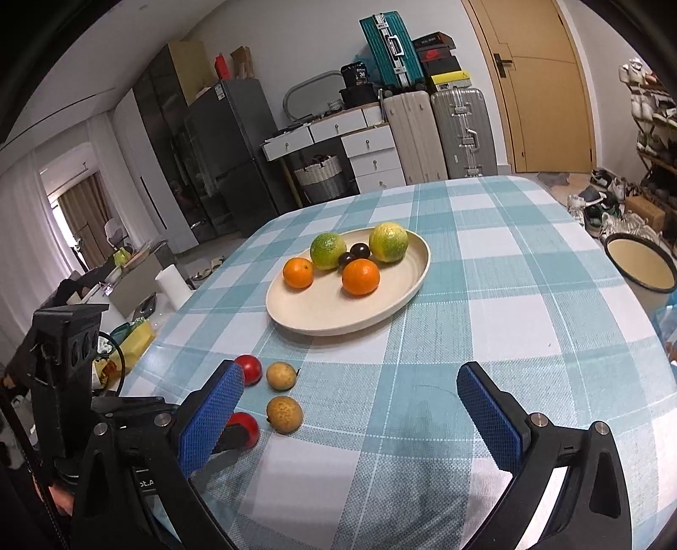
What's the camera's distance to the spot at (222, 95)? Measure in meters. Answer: ~1.358 meters
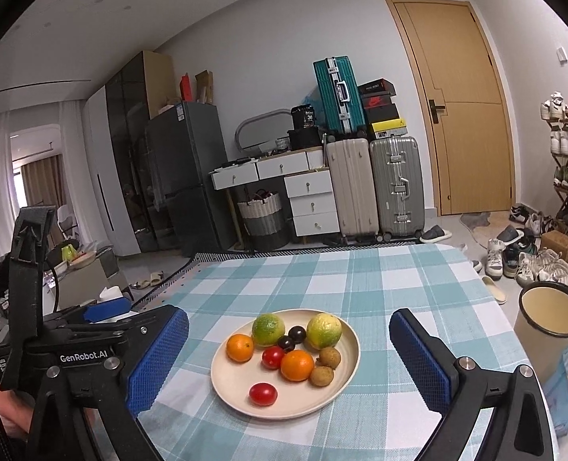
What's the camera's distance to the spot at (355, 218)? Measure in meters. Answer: ~1.874 meters
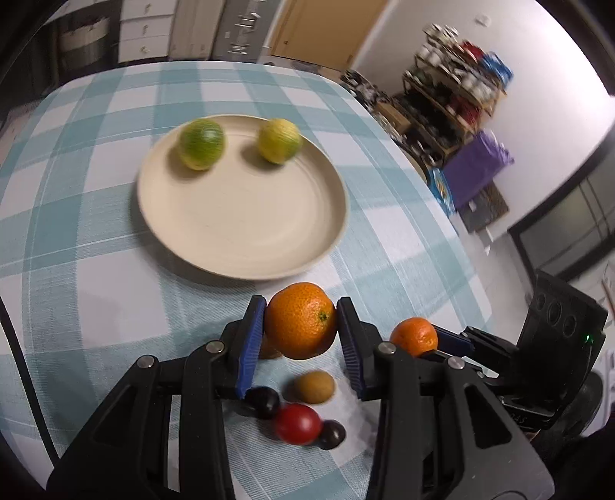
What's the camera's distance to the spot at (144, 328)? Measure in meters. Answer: ~0.143 meters
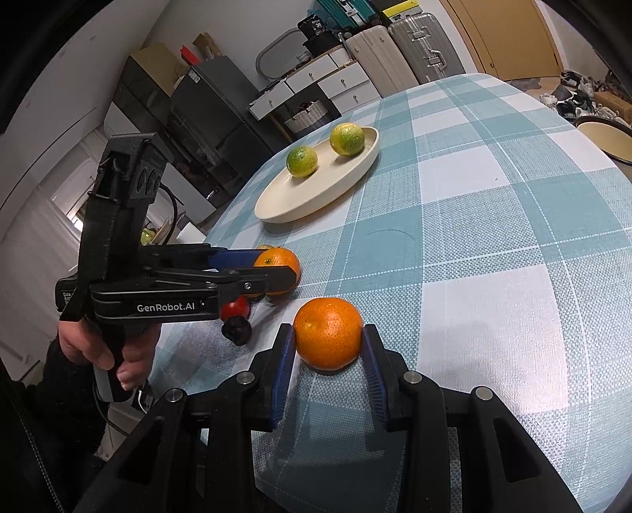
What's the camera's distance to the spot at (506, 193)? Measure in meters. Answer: ~0.142 meters
